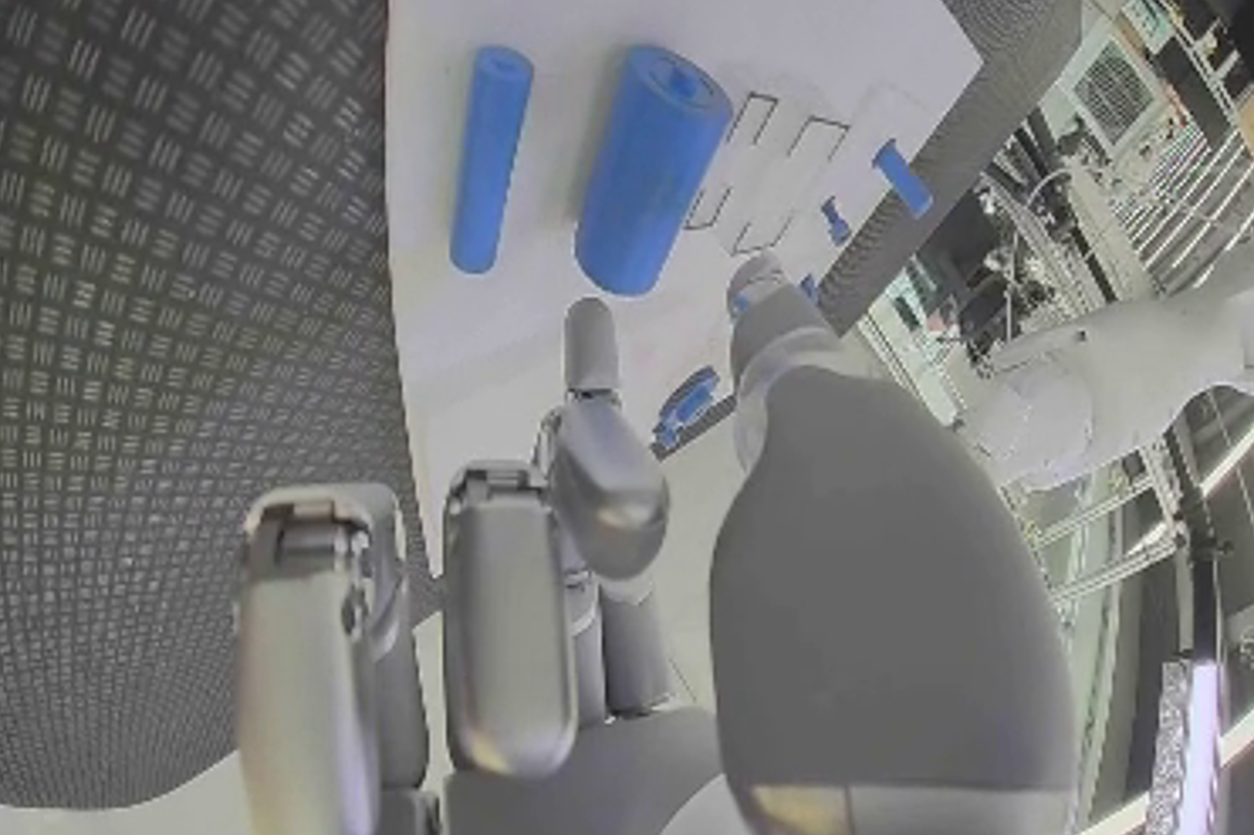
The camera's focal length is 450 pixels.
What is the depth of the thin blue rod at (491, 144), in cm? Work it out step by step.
Real span ≈ 5.1 cm
Edge pixels: (475, 273), (504, 48)
Span in the image = sqrt((504 - 475)^2 + (273 - 48)^2) = 227 px
Distance = focal length * real span / span in the image = 450 * 5.1 / 227 = 10.1 cm
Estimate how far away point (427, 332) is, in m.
0.15
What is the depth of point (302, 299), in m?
0.10
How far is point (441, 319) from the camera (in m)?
0.15
